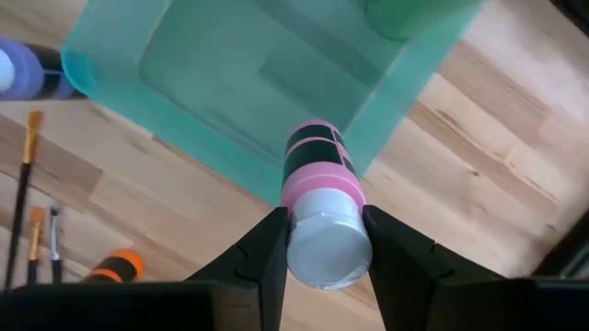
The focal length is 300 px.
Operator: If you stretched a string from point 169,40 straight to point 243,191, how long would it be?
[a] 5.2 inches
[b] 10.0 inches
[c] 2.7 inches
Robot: a
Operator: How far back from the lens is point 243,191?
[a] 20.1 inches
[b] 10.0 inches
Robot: b
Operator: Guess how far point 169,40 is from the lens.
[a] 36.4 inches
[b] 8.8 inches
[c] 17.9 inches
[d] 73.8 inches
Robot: b
